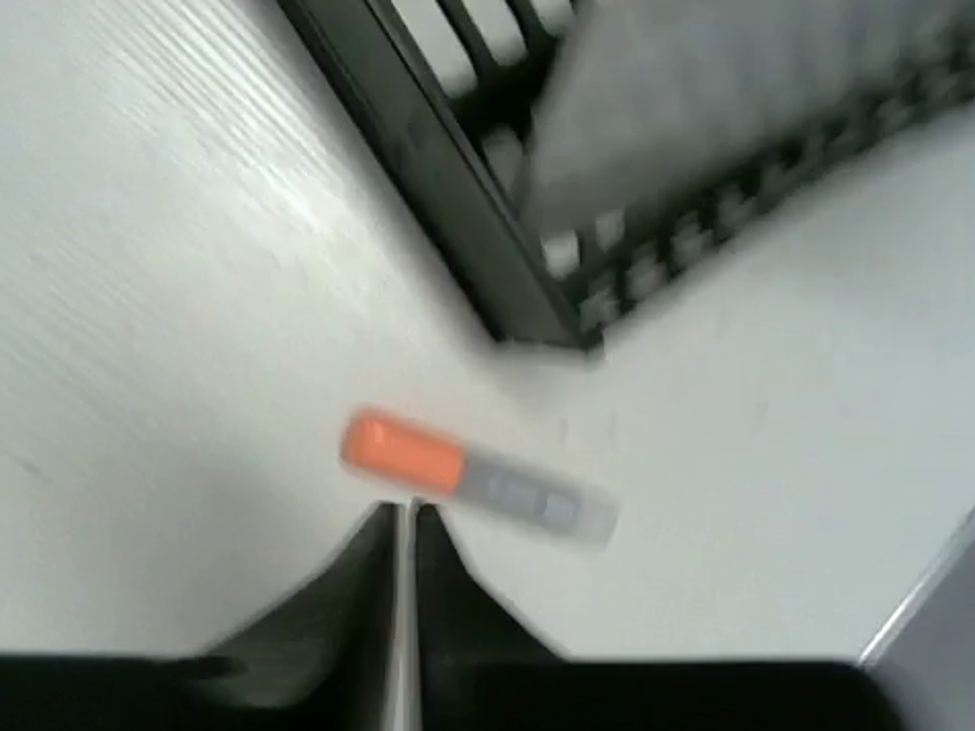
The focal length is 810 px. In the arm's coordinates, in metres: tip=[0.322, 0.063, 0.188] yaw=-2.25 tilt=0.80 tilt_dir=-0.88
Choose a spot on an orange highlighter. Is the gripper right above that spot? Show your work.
Orange highlighter: at (388, 447)
Going straight down, the gripper lands at: (336, 422)
Error right in the picture: about 0.019 m
Error up in the picture: about -0.008 m
Picture right, in the arm's axes = (cos(yaw), sin(yaw)) = (cos(-2.25), sin(-2.25)) = (-0.628, -0.778)
Picture up, in the arm's axes = (-sin(yaw), cos(yaw)) = (0.778, -0.628)
Move = error right * picture right + error up * picture up = 0.019 * (-0.628, -0.778) + (-0.008) * (0.778, -0.628) = (-0.018, -0.010) m
New position = tip + move = (0.322, 0.063) + (-0.018, -0.010) = (0.304, 0.053) m
Distance to move = sqrt((-0.018)^2 + (-0.010)^2) = 0.021 m
Lined up (within 0.02 m)? 0.021 >= 0.02, so no
